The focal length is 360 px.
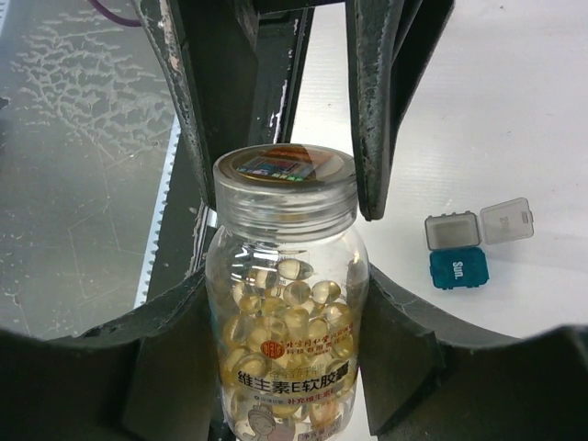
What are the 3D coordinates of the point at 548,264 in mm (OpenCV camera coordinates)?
(196, 33, 272)

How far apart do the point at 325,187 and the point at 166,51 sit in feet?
0.169

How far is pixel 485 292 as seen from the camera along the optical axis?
28.2 centimetres

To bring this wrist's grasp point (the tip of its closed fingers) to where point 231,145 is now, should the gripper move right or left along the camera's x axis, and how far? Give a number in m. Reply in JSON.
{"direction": "left", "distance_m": 0.018}

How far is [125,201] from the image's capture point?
399 mm

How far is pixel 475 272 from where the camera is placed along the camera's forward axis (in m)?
0.265

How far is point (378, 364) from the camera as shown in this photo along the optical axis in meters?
0.100

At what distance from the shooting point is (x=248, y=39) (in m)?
0.123

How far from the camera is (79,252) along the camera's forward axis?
40.7cm

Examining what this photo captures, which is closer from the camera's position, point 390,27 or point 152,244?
point 390,27

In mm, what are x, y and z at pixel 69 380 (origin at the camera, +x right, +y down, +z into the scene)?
(-30, 21, 48)

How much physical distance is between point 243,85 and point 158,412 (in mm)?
97

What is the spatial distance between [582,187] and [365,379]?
0.867 feet

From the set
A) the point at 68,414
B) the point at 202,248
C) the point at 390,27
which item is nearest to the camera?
the point at 68,414

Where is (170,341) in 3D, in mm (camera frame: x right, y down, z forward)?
(-27, 26, 77)

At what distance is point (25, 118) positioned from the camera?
472 millimetres

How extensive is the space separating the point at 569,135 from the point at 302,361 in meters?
0.305

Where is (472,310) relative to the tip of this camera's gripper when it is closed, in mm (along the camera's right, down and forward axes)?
(144, 53, 134)

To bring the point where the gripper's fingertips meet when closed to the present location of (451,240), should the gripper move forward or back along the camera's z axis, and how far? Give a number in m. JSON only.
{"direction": "forward", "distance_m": 0.126}

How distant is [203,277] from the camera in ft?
0.377

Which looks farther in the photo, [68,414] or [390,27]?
[390,27]

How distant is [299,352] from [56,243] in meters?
0.432

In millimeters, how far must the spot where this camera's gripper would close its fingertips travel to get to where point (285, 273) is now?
61

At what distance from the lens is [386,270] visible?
1.010 feet

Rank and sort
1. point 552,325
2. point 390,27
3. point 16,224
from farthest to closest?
point 16,224 > point 552,325 > point 390,27

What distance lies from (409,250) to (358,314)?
0.214 m

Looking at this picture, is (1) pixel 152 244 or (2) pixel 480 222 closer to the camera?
(2) pixel 480 222
